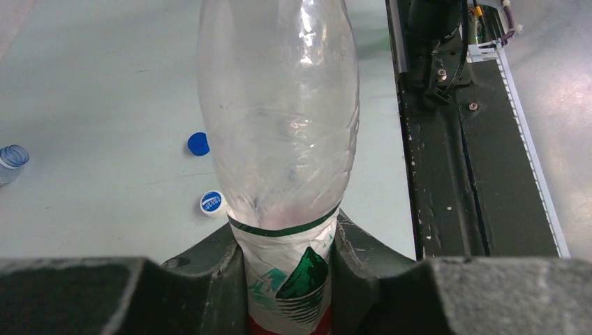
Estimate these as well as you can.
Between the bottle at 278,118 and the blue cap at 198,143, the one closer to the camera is the bottle.
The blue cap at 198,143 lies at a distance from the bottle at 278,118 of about 33.8 cm.
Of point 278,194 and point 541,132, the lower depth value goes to point 278,194.
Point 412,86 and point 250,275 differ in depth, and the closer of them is point 250,275.
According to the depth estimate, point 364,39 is 42.9 cm from the camera.
